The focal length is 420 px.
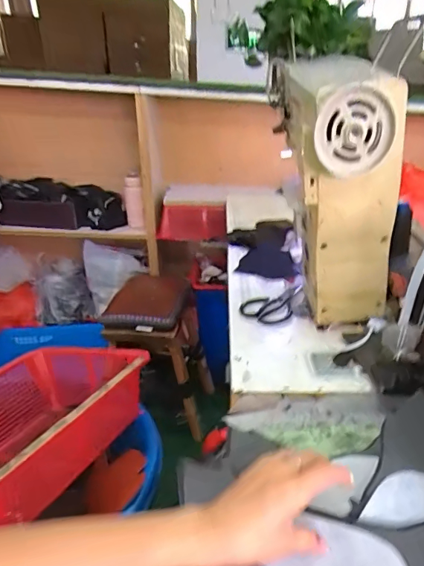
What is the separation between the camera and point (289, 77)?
2.882 feet

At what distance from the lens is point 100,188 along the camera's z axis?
2223mm

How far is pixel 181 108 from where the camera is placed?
188.3 cm

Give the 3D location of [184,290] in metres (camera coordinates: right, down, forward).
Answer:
(-0.103, 0.040, 1.710)

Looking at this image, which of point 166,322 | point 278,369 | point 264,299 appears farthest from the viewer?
point 166,322

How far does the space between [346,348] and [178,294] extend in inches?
42.41

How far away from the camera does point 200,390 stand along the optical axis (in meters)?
1.883

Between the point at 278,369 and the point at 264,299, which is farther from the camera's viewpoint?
the point at 264,299

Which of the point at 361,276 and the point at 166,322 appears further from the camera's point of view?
the point at 166,322

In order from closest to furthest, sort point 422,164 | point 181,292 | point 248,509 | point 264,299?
point 248,509, point 264,299, point 181,292, point 422,164

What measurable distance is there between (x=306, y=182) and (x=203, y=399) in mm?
1401

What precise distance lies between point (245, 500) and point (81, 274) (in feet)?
6.025

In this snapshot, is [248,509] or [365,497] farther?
[365,497]

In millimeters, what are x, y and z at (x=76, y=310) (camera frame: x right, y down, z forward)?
(-612, 139, 2042)

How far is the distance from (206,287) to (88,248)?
0.669m

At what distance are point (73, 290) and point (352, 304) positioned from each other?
5.103 ft

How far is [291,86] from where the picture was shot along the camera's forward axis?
915mm

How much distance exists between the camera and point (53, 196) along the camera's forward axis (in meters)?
1.896

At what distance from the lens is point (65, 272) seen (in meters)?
2.172

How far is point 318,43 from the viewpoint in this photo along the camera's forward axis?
1.703 m

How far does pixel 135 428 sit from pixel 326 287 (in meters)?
0.439

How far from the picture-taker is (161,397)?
1.893 metres

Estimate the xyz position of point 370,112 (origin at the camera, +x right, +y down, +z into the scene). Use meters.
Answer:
(0.220, -0.230, 0.601)
